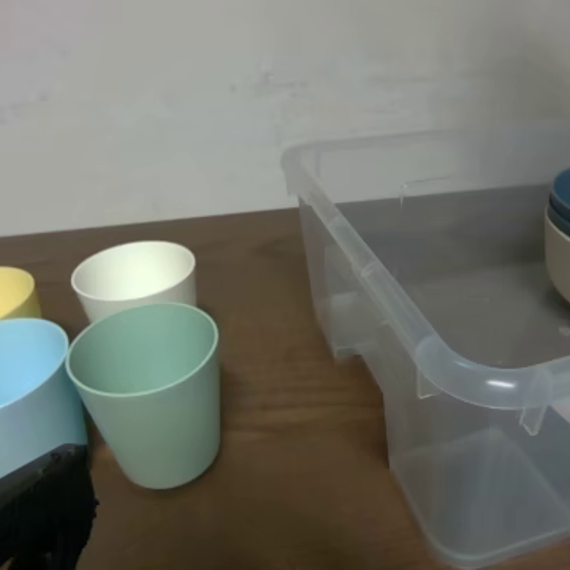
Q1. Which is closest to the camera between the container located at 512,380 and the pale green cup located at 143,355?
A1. The container is nearer the lens.

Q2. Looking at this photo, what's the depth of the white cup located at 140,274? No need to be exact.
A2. Its depth is about 36 cm.

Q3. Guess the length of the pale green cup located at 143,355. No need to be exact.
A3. Estimated 10 cm.

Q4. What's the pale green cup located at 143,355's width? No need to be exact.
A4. Probably around 7 cm.

